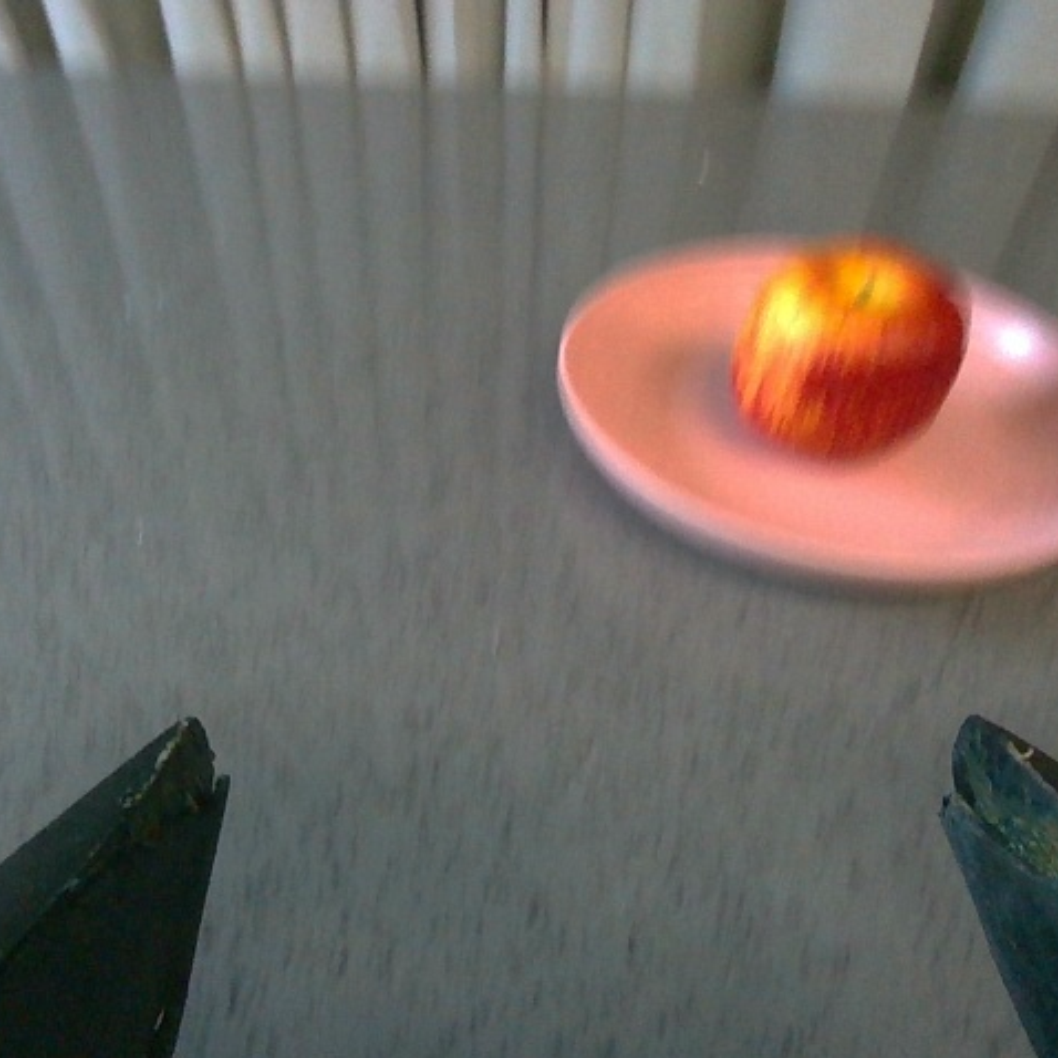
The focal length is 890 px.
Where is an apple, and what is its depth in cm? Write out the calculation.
Pixel: (851, 344)
Edge pixels: (755, 303), (943, 397)
Apparent size = sqrt((943 - 755)^2 + (397 - 303)^2) = 210 px
Physical size: about 6.7 cm
Depth = focal length * physical size / apparent size = 890 * 6.7 / 210 = 28.4 cm
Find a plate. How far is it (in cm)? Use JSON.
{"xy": [1028, 463], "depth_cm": 30.8}
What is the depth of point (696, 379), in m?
0.351
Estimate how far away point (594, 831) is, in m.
0.213
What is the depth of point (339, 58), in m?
0.654
